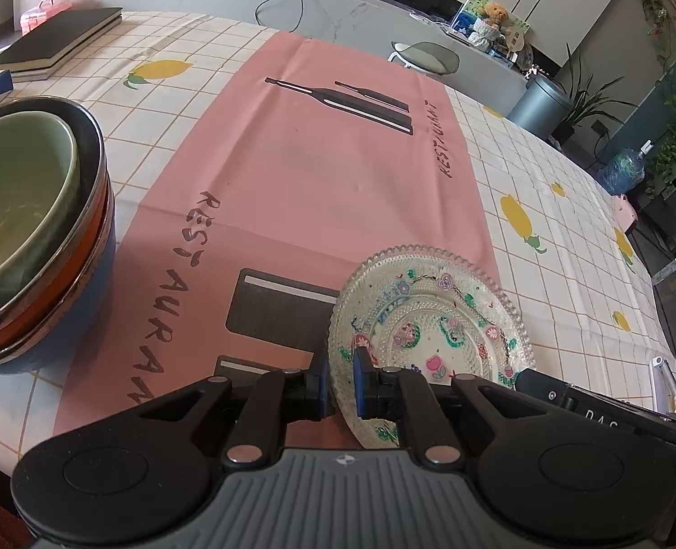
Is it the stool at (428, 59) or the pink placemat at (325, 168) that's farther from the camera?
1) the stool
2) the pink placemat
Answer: 1
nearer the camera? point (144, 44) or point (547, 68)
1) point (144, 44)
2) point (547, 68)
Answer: 1
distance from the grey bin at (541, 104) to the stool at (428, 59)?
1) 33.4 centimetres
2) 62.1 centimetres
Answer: 2
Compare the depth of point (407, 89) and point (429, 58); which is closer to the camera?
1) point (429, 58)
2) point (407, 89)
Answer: 2
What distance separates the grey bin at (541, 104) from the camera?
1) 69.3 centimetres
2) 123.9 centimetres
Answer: 2
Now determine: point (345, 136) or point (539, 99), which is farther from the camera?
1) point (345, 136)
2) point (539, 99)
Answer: 2
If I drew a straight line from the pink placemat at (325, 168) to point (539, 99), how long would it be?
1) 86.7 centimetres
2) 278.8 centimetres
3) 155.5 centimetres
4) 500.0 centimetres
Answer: 3
